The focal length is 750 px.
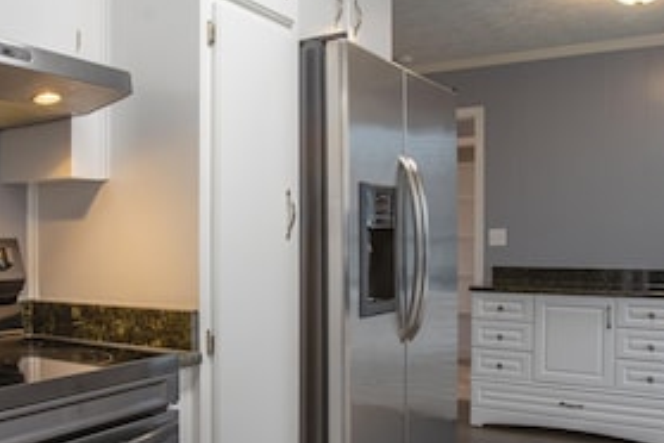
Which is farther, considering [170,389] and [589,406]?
[589,406]

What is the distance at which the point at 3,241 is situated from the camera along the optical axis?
2.04 m

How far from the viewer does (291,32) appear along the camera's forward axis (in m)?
2.27

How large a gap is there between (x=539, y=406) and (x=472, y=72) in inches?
91.4

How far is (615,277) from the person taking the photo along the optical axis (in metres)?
4.92

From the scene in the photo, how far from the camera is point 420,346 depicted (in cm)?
268

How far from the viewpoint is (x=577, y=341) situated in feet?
14.8

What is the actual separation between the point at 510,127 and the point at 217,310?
148 inches

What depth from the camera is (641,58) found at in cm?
490

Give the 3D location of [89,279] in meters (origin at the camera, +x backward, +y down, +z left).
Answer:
(-2.01, 0.16, 0.67)

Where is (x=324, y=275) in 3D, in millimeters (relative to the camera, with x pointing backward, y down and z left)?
(-2269, 165, 27)

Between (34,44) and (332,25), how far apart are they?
1.23 m

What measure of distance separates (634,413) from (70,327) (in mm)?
3463

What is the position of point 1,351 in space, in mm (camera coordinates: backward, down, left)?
(-1814, 325, 829)

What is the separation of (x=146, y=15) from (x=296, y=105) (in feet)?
1.72

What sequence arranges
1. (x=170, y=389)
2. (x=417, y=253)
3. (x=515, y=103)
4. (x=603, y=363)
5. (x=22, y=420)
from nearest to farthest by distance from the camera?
(x=22, y=420) → (x=170, y=389) → (x=417, y=253) → (x=603, y=363) → (x=515, y=103)

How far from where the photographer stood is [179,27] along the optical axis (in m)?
1.91

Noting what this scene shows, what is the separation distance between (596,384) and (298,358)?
2.77 meters

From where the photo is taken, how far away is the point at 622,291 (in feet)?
15.2

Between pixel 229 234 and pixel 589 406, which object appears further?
pixel 589 406

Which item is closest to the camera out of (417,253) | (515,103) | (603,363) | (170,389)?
(170,389)

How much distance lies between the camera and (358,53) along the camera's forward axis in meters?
2.33

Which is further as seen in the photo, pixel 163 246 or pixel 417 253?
pixel 417 253
